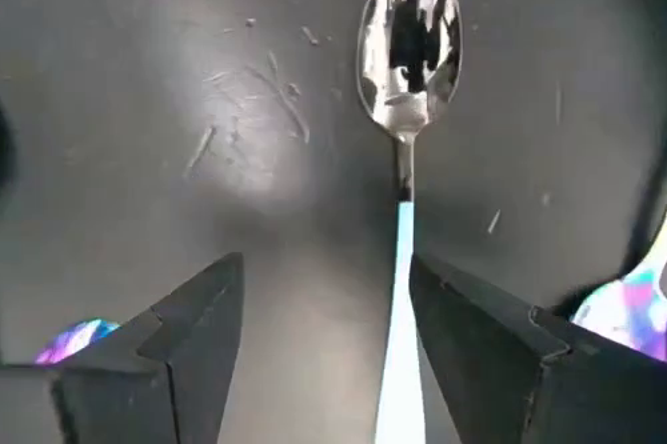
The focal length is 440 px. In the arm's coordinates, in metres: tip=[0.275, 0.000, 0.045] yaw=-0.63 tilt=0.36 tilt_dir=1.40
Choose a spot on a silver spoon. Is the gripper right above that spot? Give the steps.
Silver spoon: at (410, 38)
Going straight down, the gripper lands at: (348, 245)
Offset right in the picture ≈ 0.021 m
Offset up in the picture ≈ 0.073 m
Picture right, in the arm's axes = (cos(yaw), sin(yaw)) = (cos(-0.63), sin(-0.63)) = (0.808, -0.589)
Picture up, in the arm's axes = (-sin(yaw), cos(yaw)) = (0.589, 0.808)
Move = offset right × picture right + offset up × picture up = 0.021 × (0.808, -0.589) + 0.073 × (0.589, 0.808) = (0.060, 0.047) m
New position = tip + move = (0.275, 0.000) + (0.060, 0.047) = (0.335, 0.047) m
Distance to move = √(0.060² + 0.047²) = 0.076 m
Lined up (within 0.02 m)? 0.076 ≥ 0.02, so no
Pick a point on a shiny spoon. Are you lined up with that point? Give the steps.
Shiny spoon: at (626, 311)
Going straight down, the gripper lands at: (348, 245)
Offset right in the picture ≈ 0.097 m
Offset up in the picture ≈ -0.021 m
Picture right, in the arm's axes = (cos(yaw), sin(yaw)) = (cos(-0.63), sin(-0.63)) = (0.808, -0.589)
Picture up, in the arm's axes = (-sin(yaw), cos(yaw)) = (0.589, 0.808)
Move = offset right × picture right + offset up × picture up = 0.097 × (0.808, -0.589) + (-0.021) × (0.589, 0.808) = (0.066, -0.074) m
New position = tip + move = (0.275, 0.000) + (0.066, -0.074) = (0.341, -0.074) m
Distance to move = √(0.066² + (-0.074)²) = 0.099 m
Lined up (within 0.02 m)? 0.099 ≥ 0.02, so no
